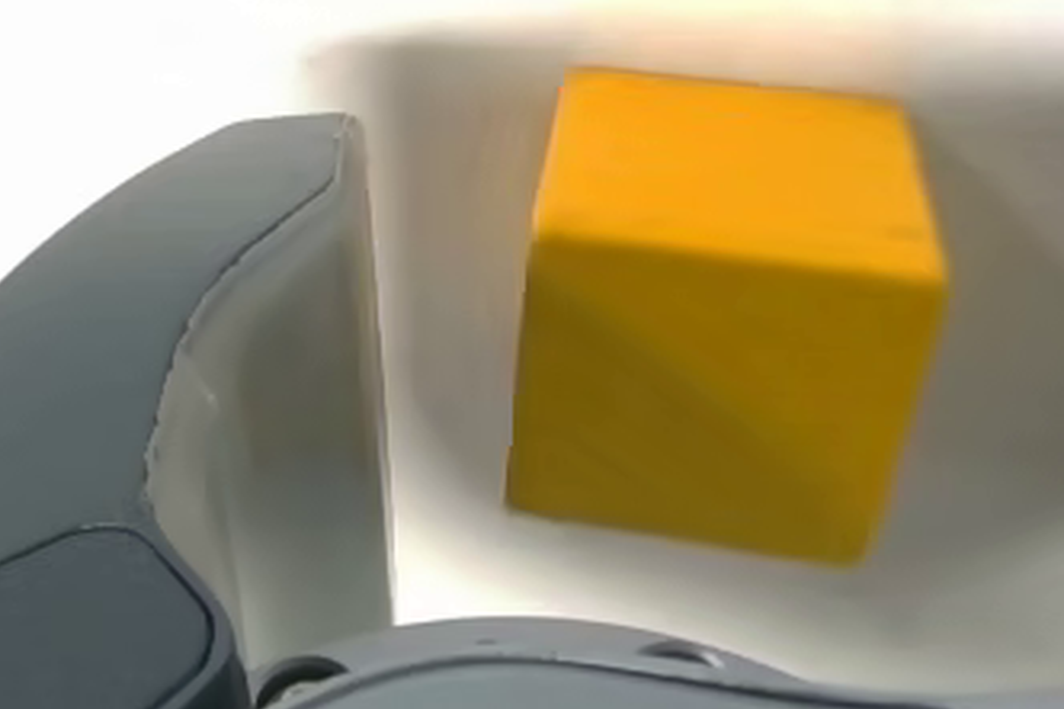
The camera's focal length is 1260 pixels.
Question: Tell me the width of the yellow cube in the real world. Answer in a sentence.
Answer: A grasp on the yellow cube requires a jaw opening of about 4.0 cm.

